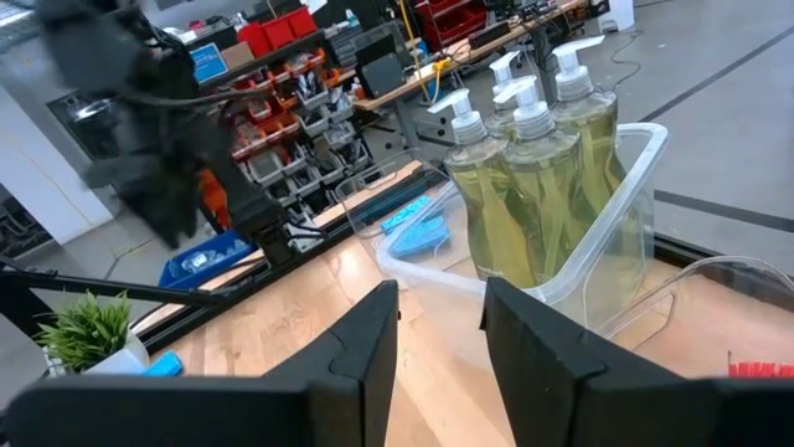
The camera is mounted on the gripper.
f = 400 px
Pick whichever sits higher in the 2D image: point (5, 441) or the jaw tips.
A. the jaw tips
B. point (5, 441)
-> A.
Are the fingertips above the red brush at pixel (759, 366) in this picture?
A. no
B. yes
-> B.
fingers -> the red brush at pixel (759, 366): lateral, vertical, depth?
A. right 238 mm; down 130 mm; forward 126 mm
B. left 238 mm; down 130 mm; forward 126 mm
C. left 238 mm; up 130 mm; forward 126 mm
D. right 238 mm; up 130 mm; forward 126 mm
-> A.
